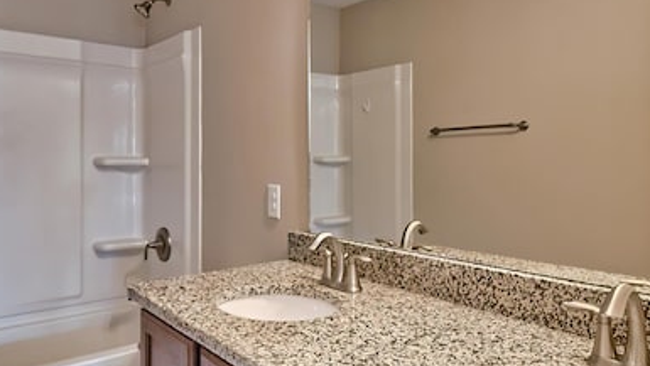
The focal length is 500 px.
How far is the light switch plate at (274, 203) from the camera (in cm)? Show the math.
Opposite edges: (274, 183), (273, 219)
True size ≈ 13.5 cm
Size in the image = sqrt((274 - 273)^2 + (219 - 183)^2) = 36 px
Distance = focal length * true size / size in the image = 500 * 13.5 / 36 = 187.5 cm
